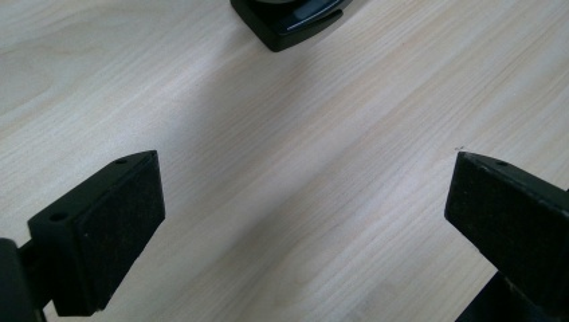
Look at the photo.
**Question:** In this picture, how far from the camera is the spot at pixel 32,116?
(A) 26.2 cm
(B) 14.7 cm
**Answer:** B

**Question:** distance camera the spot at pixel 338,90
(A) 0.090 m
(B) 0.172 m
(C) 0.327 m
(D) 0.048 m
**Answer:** B

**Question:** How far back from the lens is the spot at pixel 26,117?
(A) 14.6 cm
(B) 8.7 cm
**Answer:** A

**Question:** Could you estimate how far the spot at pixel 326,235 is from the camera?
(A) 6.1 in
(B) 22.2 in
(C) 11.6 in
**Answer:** A

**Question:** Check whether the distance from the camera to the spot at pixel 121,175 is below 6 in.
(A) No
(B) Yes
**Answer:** B

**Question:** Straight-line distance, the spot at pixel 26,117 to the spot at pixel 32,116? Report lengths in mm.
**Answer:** 3 mm

